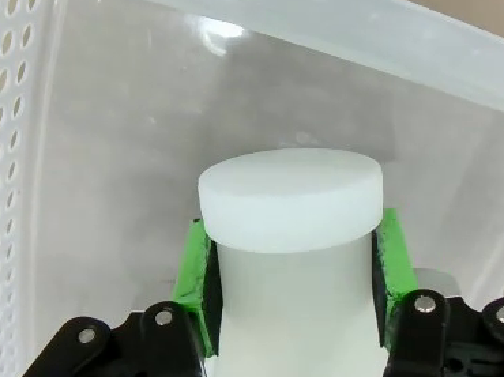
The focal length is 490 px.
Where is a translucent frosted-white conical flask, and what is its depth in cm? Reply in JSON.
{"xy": [292, 191], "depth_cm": 12.3}
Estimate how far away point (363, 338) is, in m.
0.132
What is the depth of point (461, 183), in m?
0.171
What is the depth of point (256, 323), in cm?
12.6
